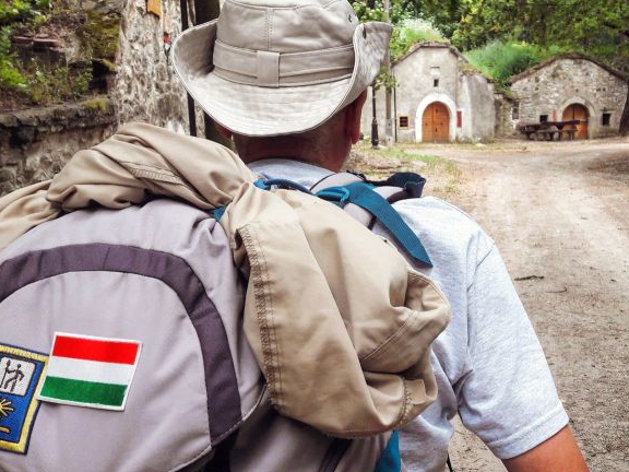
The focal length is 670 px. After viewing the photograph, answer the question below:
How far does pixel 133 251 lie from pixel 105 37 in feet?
20.5

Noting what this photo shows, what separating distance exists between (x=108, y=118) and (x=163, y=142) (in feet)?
17.9

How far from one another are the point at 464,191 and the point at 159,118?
24.4 ft

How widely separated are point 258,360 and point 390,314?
7.5 inches

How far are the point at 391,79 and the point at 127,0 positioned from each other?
13.2 metres

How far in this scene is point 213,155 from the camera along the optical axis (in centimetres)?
108

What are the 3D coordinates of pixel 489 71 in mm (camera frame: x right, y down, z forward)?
(9383, -8807, 36051)

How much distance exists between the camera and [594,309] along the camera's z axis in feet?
20.4

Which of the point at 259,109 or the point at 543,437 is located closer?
the point at 543,437

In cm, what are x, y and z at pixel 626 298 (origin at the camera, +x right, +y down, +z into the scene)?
(298, 60, 654)

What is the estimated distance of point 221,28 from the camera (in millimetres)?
1536

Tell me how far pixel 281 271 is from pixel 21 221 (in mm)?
475

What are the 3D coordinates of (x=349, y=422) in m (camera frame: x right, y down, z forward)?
(0.05, 0.24, 0.89)

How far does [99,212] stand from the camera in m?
1.04

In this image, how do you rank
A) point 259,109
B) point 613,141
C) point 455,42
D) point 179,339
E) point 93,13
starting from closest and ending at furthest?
point 179,339 < point 259,109 < point 93,13 < point 613,141 < point 455,42

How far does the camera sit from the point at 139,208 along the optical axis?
1.04 meters

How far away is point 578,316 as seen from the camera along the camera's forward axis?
19.8 ft

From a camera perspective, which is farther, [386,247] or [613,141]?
[613,141]

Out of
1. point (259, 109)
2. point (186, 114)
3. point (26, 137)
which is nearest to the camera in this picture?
point (259, 109)

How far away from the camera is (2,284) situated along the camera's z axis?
0.99 meters

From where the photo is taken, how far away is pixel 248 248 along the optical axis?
912 millimetres

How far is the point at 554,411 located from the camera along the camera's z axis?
123cm

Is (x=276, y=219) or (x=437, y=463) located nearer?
(x=276, y=219)
